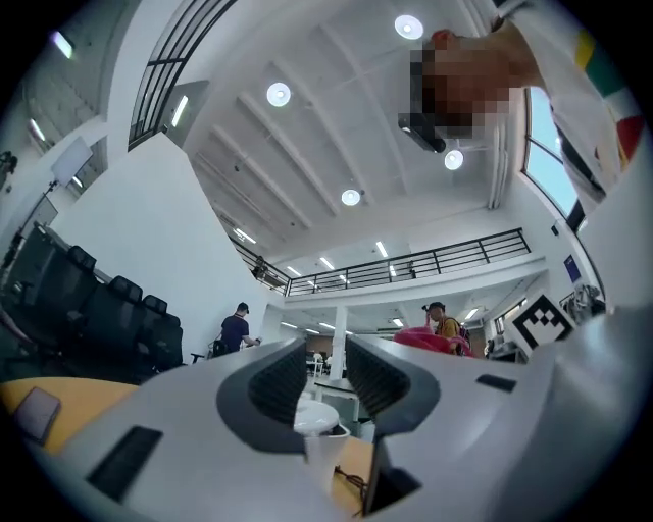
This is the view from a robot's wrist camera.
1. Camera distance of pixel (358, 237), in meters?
Roughly 5.51 meters.
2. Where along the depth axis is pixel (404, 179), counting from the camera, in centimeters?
Pixel (404, 179) sits about 460 centimeters away.
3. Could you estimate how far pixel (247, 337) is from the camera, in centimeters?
Maybe 208 centimeters.
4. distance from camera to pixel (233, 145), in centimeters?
Looks like 377 centimeters.
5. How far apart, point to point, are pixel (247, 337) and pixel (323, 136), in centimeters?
That's roughly 538 centimeters.
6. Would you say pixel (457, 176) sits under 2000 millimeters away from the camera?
No
